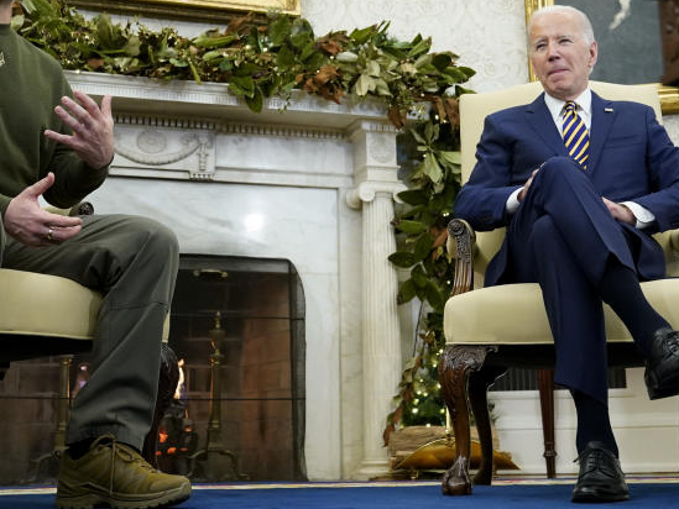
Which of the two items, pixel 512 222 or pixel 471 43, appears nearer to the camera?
pixel 512 222

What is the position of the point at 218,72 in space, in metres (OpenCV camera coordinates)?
(-0.47, -0.71, 3.85)

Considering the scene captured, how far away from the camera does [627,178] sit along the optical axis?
8.61ft

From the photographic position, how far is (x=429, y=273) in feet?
13.2

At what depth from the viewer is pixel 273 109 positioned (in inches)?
158

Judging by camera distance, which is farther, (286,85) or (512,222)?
(286,85)

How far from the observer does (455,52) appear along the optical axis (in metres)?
4.70

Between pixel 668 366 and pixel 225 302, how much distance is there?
7.73ft

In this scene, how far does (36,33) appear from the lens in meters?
3.63

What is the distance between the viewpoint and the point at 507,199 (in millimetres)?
2494

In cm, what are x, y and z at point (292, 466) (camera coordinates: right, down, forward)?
(-19, 84, 403)

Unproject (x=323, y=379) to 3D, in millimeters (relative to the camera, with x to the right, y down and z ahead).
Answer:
(-68, 510, 4110)

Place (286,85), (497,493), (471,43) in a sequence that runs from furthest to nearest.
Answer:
(471,43)
(286,85)
(497,493)

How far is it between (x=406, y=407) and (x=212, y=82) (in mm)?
1463

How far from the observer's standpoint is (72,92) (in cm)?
231

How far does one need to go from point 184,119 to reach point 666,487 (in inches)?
92.3

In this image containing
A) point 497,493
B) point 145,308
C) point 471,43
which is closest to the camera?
point 145,308

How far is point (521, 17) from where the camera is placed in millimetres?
4763

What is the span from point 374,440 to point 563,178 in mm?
1916

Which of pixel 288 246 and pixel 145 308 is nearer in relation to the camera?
pixel 145 308

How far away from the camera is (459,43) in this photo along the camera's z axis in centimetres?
470

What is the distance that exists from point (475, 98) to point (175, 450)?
5.92 ft

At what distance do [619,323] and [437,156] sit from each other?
187cm
